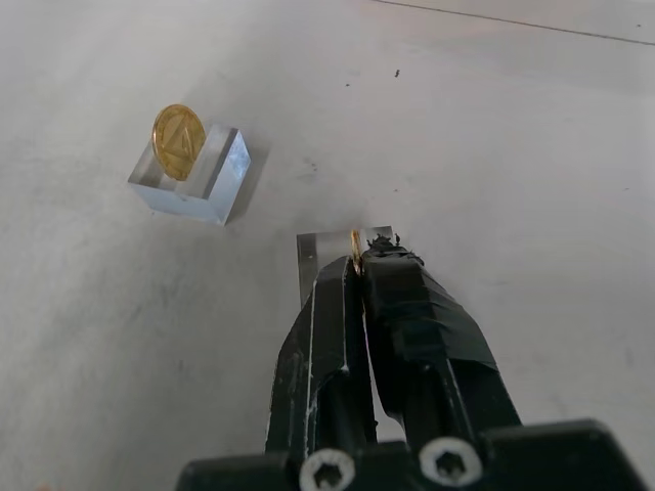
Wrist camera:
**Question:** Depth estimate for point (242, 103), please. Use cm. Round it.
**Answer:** 16

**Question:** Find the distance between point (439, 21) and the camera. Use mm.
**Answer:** 191

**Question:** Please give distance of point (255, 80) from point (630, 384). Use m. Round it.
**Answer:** 0.17

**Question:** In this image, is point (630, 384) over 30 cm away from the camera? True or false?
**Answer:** false

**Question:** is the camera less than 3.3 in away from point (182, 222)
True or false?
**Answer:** false

